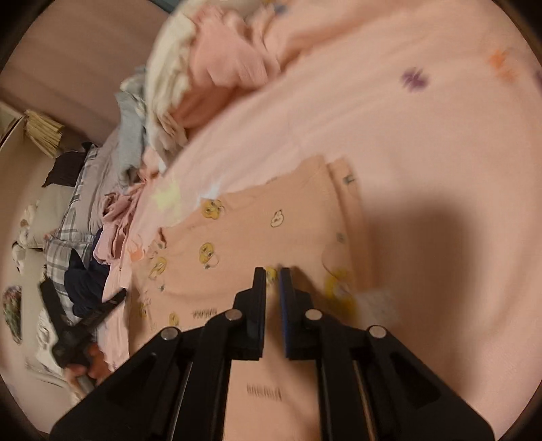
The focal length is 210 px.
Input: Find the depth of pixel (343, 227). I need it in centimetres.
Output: 12.0 centimetres
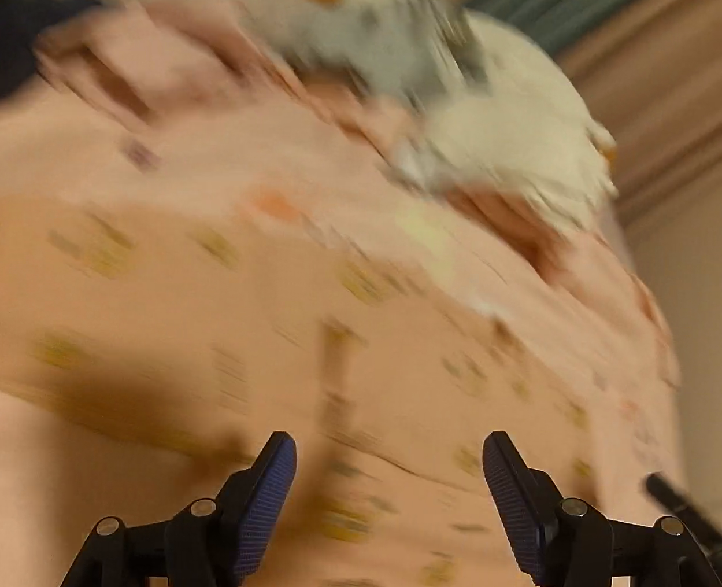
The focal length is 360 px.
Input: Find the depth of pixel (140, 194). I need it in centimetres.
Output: 19.2 centimetres
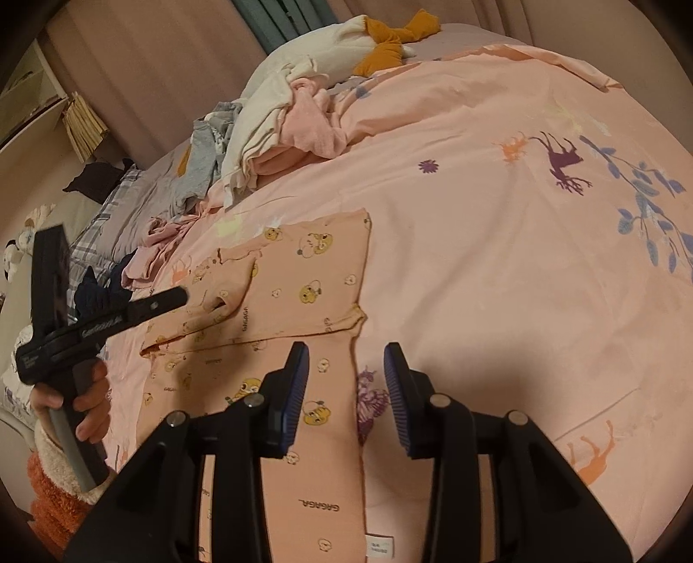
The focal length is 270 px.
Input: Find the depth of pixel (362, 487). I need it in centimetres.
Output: 14.7 centimetres
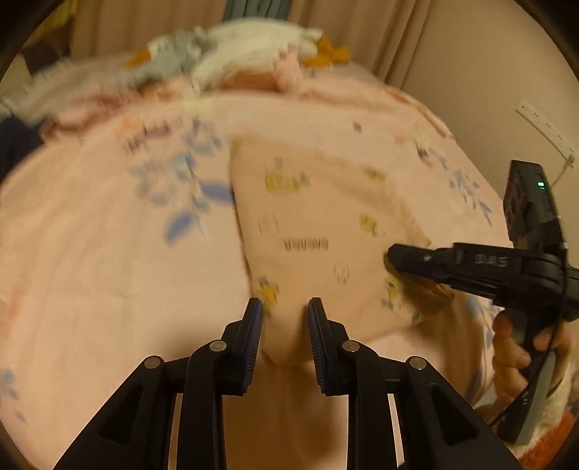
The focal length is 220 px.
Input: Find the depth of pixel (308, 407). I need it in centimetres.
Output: 11.8 centimetres
